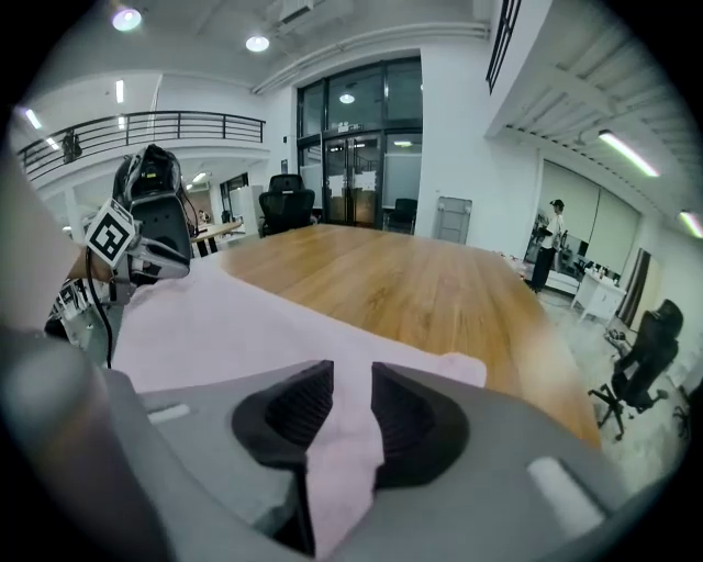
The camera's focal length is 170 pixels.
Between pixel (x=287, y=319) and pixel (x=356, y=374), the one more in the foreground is pixel (x=356, y=374).
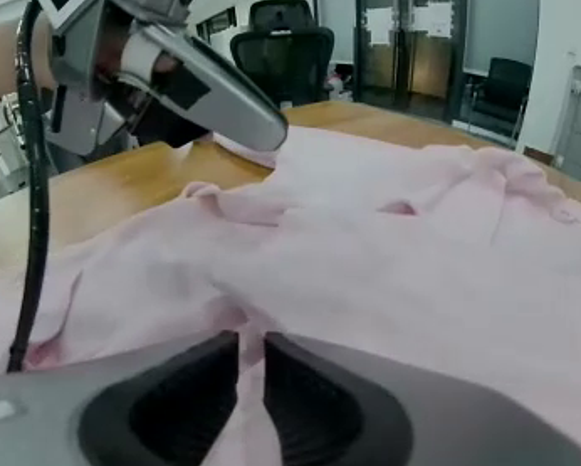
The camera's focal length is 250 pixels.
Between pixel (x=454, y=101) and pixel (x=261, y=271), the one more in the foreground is pixel (x=261, y=271).
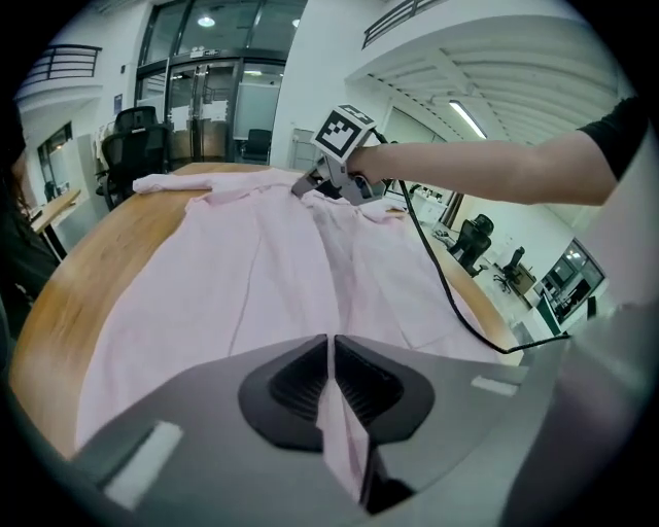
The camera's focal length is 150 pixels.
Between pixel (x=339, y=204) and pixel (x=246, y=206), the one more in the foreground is pixel (x=246, y=206).
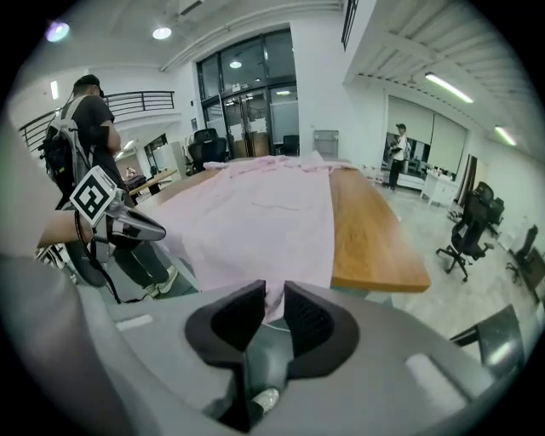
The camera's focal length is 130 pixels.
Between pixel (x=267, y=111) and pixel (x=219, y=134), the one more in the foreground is pixel (x=267, y=111).
